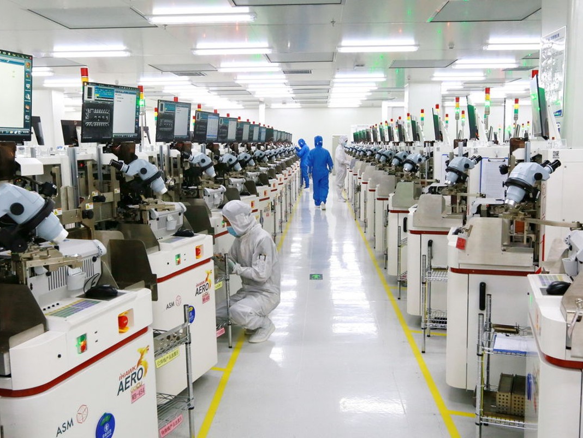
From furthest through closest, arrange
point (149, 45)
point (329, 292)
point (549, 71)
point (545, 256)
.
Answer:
point (149, 45) → point (329, 292) → point (549, 71) → point (545, 256)

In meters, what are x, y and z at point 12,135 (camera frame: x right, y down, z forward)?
(-1.31, -0.39, 2.61)

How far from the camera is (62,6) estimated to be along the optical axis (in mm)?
6745

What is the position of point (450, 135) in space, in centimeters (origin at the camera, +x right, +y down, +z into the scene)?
(537, -280, 1822)

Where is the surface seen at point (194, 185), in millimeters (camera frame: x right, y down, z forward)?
(-1003, -344, 5679)

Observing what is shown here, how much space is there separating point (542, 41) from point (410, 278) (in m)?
2.73

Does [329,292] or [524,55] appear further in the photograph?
[524,55]

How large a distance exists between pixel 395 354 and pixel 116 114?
317cm

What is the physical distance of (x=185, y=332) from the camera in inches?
145

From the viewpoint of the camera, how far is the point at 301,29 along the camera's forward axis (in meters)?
8.00

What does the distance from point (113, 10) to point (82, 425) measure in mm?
5848

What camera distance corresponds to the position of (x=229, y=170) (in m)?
7.72

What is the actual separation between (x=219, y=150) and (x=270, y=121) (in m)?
20.9

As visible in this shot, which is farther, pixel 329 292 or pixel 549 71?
pixel 329 292

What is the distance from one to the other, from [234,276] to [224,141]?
2388mm

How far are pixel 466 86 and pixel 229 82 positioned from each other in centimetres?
690

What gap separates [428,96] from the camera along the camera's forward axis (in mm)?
13774

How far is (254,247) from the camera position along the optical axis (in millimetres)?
5316

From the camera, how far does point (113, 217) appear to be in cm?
400

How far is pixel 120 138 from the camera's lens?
13.2ft

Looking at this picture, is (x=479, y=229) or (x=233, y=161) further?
(x=233, y=161)

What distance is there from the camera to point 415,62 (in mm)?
10914

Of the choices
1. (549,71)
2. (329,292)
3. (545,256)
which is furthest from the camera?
(329,292)
